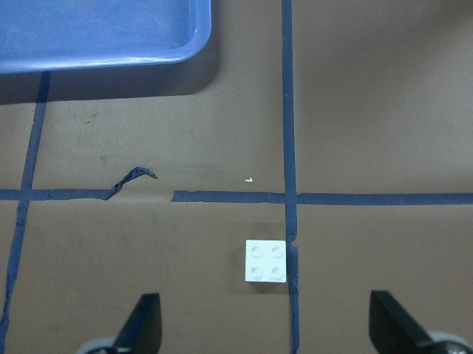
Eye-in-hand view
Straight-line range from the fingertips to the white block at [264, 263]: 109mm.
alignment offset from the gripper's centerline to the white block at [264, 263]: Right: 9mm; down: 22mm.
